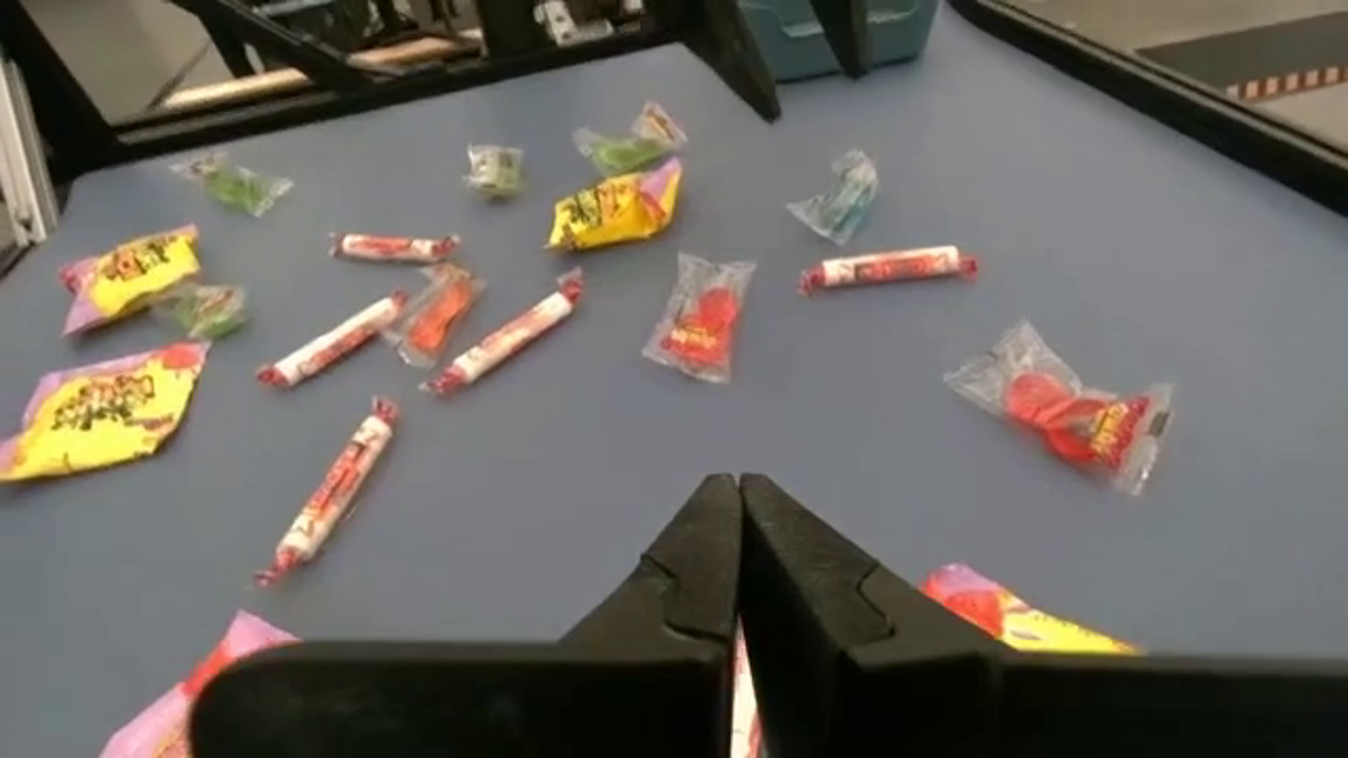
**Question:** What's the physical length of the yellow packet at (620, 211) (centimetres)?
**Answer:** about 7.2 cm

